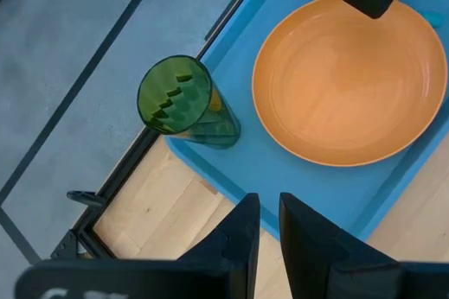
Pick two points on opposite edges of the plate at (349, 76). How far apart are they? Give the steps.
True size ≈ 24.7 cm
Edges: (253, 82), (445, 82)
Apparent size = 445 - 253 = 192 px
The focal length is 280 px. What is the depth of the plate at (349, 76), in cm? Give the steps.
Distance = focal length · true size / apparent size = 280 · 24.7 / 192 = 36.0 cm
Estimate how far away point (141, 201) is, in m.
0.470
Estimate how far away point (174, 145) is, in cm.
44.6
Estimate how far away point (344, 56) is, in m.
0.402
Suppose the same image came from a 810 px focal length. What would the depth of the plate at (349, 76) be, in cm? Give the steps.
Distance = focal length · true size / apparent size = 810 · 24.7 / 192 = 104.2 cm
